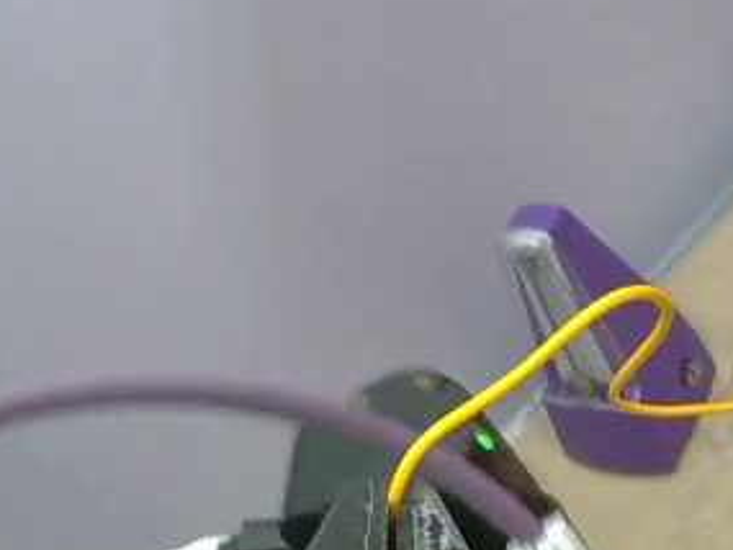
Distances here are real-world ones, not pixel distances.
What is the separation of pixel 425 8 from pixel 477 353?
0.28 meters

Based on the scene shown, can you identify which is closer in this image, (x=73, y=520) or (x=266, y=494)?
(x=73, y=520)

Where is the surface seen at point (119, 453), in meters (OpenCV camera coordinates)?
(-0.174, 0.127, 0.711)

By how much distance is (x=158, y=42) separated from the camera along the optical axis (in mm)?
644

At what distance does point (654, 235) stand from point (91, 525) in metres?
0.52

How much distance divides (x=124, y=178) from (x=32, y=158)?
0.189ft

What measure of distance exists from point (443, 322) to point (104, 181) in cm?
29.3

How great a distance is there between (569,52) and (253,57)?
0.26 m

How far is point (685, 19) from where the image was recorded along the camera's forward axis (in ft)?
2.74

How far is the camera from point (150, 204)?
670mm

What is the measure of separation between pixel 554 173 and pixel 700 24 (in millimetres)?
178

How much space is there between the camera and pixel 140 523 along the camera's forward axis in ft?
2.41

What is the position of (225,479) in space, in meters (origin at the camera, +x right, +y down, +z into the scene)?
(-0.107, 0.155, 0.759)

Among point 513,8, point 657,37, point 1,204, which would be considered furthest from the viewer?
point 657,37

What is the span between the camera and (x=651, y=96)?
0.84m

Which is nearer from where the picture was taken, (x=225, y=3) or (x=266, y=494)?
(x=225, y=3)

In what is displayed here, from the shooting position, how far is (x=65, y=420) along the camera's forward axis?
0.69 m

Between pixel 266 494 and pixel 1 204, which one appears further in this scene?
pixel 266 494

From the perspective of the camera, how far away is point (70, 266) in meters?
0.66

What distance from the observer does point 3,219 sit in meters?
0.63

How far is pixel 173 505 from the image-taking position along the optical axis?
745 mm

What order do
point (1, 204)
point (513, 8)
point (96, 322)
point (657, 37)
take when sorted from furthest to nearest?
point (657, 37) → point (513, 8) → point (96, 322) → point (1, 204)

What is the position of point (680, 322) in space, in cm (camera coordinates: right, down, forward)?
(22.3, 3.4, 71.2)
